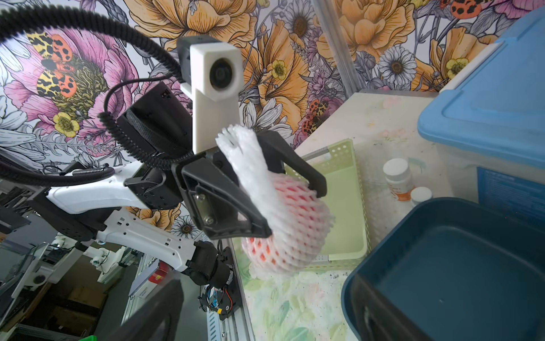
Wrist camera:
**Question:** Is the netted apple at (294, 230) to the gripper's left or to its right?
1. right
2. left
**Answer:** 1

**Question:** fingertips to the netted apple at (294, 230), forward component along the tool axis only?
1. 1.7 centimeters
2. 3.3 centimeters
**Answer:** 2

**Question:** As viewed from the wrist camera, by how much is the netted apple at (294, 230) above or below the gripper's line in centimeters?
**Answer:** 0.5 centimeters up

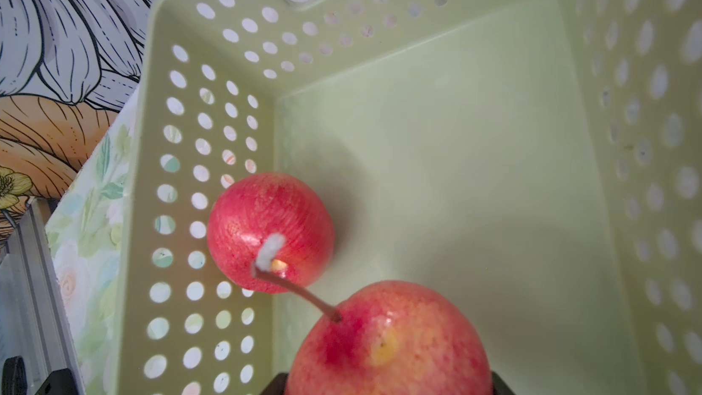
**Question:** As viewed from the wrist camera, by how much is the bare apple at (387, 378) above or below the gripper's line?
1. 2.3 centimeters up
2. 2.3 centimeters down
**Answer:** 1

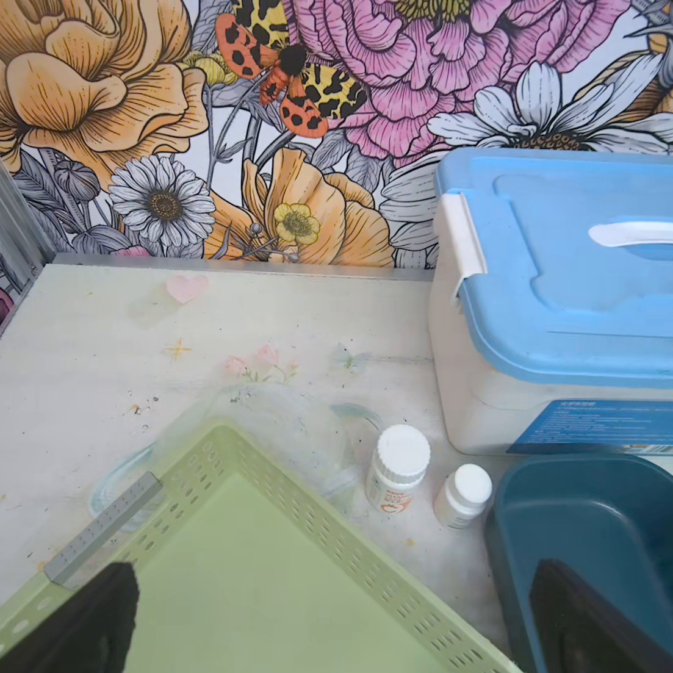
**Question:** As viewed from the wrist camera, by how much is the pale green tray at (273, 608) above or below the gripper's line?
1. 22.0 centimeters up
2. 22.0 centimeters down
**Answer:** 2

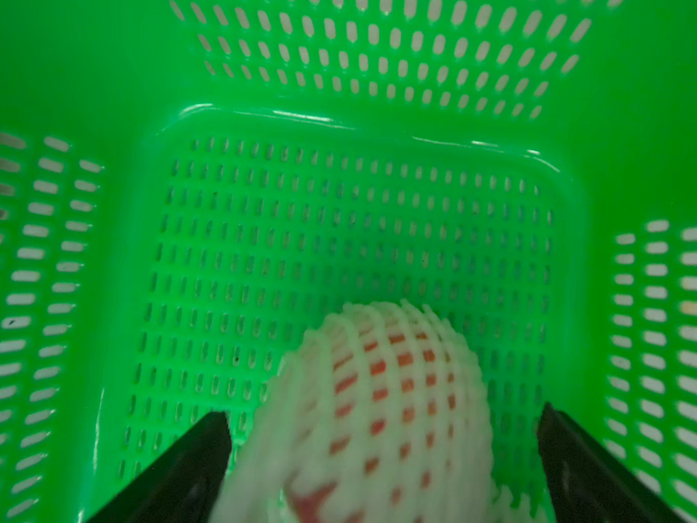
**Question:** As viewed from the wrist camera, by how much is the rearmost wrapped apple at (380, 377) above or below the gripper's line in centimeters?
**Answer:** 0.8 centimeters up

